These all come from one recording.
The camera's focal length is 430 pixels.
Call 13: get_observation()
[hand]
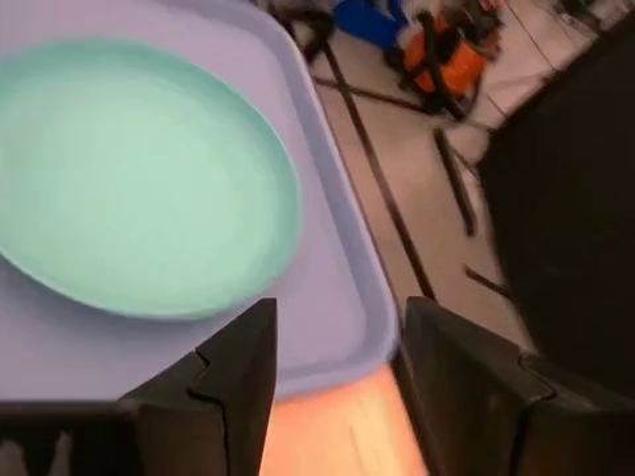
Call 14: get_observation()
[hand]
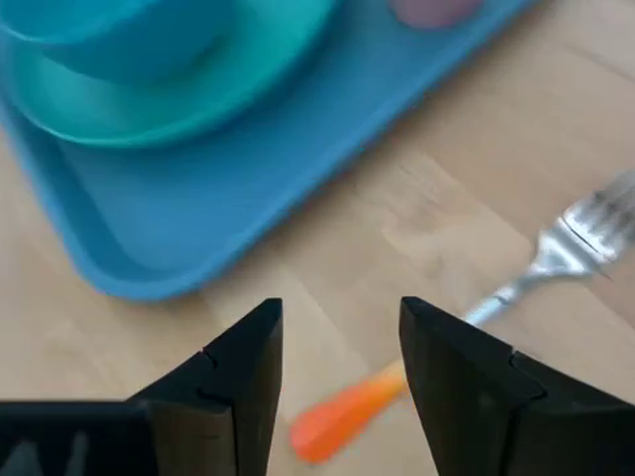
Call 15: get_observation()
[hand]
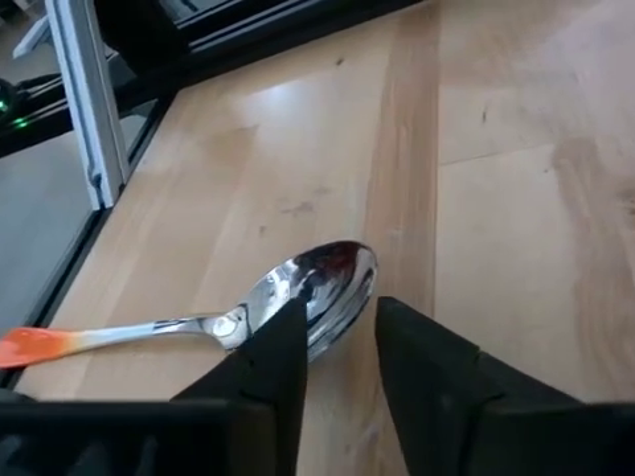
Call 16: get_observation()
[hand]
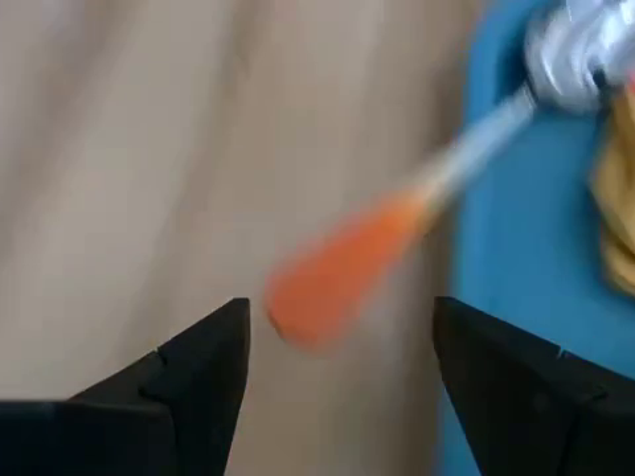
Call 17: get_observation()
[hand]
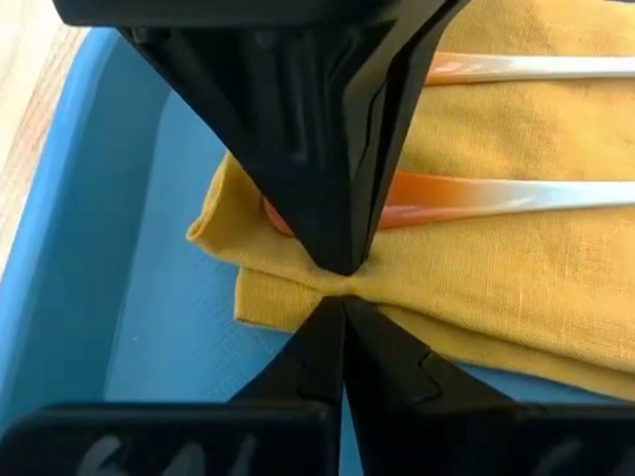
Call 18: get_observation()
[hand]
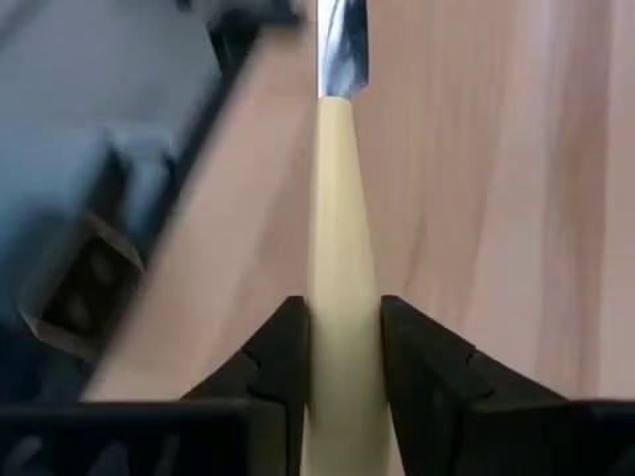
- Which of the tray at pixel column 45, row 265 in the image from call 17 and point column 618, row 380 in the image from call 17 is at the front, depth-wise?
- the tray at pixel column 45, row 265 in the image from call 17
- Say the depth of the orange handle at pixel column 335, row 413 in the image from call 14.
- 19.2 centimeters
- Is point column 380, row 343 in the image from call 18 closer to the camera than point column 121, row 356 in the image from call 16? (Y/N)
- Y
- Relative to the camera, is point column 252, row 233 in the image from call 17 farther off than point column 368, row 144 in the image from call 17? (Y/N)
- Y
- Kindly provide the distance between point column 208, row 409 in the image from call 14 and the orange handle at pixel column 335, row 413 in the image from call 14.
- 15.3 centimeters
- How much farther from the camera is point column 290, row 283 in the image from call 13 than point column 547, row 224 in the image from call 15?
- 24.6 centimeters
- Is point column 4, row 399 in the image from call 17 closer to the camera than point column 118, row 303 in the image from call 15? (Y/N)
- Y
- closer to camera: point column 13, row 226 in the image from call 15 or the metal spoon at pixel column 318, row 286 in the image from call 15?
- the metal spoon at pixel column 318, row 286 in the image from call 15
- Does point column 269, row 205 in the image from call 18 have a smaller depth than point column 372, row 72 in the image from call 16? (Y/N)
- N
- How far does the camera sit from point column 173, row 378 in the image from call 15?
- 14.7 centimeters
